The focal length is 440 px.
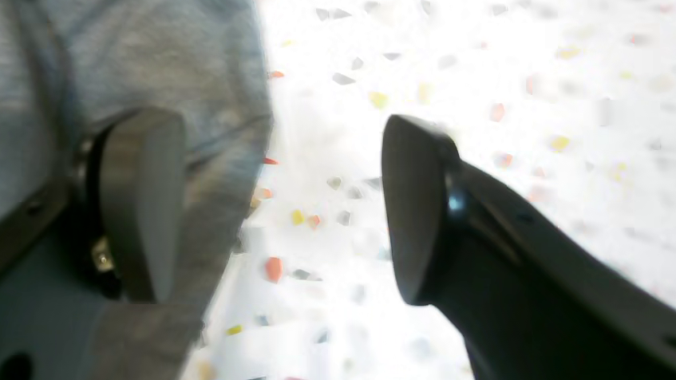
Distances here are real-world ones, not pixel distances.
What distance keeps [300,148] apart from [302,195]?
2.5 cm

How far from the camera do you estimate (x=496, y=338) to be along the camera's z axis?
0.260ft

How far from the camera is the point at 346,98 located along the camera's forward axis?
23.5 centimetres

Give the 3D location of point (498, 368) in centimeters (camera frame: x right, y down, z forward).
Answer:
(2.7, 3.0, 8.0)

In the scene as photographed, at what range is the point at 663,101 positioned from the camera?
0.254 metres

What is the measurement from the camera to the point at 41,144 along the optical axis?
204mm

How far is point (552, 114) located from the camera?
24.8 centimetres

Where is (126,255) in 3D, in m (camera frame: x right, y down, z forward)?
(-0.042, 0.013, 0.082)

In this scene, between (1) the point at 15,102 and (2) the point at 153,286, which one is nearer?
(2) the point at 153,286

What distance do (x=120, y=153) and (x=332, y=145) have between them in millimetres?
159

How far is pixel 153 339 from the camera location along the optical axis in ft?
0.692

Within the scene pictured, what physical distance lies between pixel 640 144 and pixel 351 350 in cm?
18.5

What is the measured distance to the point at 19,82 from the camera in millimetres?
203

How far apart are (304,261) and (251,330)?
44 mm

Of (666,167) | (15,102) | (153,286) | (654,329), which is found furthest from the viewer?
(666,167)

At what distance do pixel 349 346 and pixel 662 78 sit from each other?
21.8 cm

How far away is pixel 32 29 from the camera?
211 mm

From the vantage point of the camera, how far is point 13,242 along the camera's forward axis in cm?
6.5

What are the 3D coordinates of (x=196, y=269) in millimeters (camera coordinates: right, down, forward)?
(-72, 40, 216)

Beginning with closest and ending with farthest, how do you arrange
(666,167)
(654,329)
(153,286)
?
(654,329) < (153,286) < (666,167)

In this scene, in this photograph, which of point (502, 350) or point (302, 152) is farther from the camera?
point (302, 152)

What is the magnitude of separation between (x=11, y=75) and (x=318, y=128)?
0.162 m
